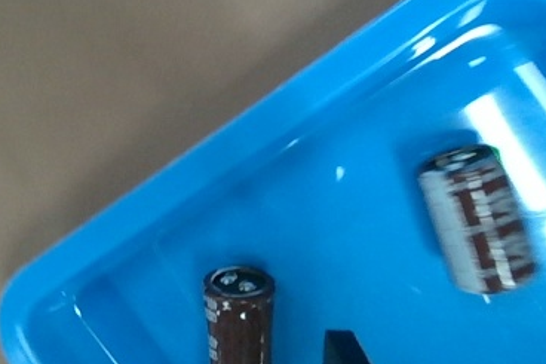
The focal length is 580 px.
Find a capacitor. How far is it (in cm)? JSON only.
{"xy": [239, 291], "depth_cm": 22.0}
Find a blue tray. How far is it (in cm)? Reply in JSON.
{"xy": [520, 54], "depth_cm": 20.3}
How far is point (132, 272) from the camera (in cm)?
25.7
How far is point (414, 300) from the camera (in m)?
0.232
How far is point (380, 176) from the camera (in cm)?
22.3
